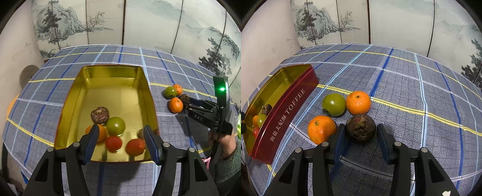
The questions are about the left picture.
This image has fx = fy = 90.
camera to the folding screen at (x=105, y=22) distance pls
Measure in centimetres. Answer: 65.3 centimetres
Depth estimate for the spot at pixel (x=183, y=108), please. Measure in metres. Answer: 0.226 metres
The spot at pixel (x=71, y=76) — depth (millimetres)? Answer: 289 millimetres
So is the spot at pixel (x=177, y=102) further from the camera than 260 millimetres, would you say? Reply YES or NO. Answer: NO
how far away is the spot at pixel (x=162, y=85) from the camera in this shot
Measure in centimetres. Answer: 27.8 centimetres
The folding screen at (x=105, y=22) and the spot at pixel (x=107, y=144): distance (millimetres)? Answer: 999 millimetres
